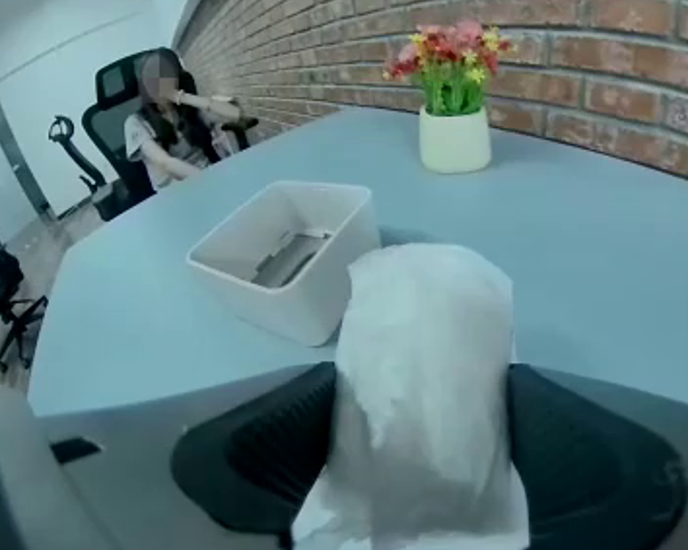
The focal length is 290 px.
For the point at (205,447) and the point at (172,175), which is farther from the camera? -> the point at (172,175)
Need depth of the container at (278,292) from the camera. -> 18.6 centimetres
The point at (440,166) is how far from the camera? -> 35.6 centimetres
